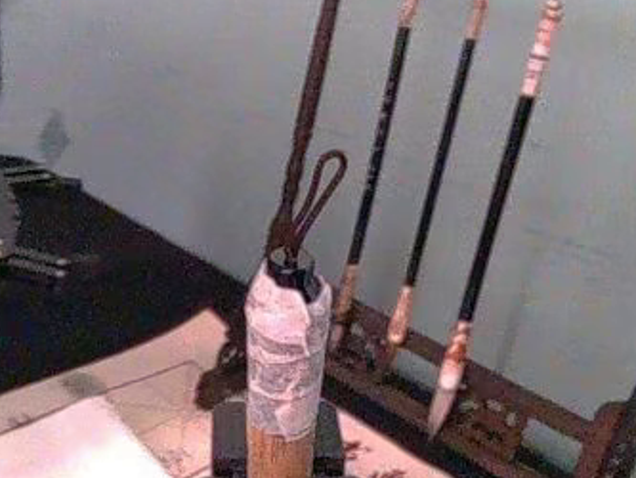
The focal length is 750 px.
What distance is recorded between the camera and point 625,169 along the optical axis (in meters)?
0.518

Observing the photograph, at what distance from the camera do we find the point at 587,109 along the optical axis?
52.4 cm

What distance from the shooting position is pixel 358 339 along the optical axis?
0.520 metres

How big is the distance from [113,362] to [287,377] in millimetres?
491

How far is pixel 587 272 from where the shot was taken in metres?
0.549

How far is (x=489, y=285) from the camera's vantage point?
1.966 feet

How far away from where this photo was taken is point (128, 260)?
75.9 centimetres

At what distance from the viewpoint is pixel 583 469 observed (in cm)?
43.1

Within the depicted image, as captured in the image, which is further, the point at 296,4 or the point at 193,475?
the point at 296,4

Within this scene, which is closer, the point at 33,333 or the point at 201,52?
the point at 33,333

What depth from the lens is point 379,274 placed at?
0.663 m

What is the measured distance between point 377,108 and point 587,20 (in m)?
0.180

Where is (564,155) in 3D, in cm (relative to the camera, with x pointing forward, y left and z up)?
(54.1, -17.0, 5.9)

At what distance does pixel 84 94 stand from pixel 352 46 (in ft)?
1.333

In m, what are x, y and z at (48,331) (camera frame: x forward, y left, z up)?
(0.610, 0.223, -0.077)

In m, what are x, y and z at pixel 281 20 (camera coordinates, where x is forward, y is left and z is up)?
(0.675, 0.034, 0.200)

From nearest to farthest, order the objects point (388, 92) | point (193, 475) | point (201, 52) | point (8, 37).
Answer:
1. point (388, 92)
2. point (193, 475)
3. point (201, 52)
4. point (8, 37)

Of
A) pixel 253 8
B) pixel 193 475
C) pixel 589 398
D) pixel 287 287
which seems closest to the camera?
pixel 287 287

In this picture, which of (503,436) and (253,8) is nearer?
(503,436)

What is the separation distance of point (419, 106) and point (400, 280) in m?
0.147

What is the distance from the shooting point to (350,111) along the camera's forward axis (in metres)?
0.648

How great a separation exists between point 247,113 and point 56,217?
0.889 ft

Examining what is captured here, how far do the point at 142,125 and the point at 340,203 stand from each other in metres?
0.286
